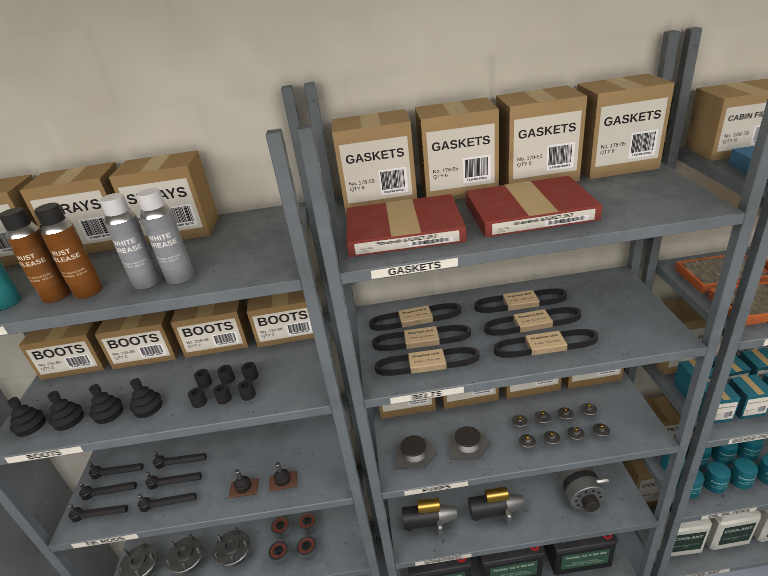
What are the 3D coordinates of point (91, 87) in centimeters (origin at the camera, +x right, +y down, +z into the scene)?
(-75.3, -51.6, 134.5)

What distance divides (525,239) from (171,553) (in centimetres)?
168.8

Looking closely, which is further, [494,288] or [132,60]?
[494,288]

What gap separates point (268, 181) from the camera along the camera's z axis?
1522 mm

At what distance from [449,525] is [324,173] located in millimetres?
1344

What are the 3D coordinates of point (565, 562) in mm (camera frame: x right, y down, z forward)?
(719, 1088, 2069)

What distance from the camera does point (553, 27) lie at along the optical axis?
54.13 inches

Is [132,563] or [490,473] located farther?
[132,563]

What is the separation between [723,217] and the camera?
119.7cm

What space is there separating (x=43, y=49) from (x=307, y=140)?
80.4cm

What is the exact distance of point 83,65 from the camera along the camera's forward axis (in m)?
1.32

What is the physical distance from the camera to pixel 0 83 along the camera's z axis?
51.95 inches

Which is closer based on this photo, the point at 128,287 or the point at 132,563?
the point at 128,287

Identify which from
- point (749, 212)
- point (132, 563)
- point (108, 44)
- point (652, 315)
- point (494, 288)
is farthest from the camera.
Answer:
point (132, 563)

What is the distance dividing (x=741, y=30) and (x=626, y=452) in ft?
4.11

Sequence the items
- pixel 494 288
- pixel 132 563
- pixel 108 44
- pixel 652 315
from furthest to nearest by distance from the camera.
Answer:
pixel 132 563 → pixel 494 288 → pixel 652 315 → pixel 108 44

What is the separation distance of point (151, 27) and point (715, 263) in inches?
70.19

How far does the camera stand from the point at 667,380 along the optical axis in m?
1.86

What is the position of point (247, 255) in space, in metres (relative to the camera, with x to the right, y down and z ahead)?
(-0.342, -0.081, 1.307)

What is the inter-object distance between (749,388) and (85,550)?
256.3 centimetres

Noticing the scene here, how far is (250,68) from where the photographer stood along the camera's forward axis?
135.7 centimetres

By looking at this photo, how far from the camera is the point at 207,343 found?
1622mm

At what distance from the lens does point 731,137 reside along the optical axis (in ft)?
4.67
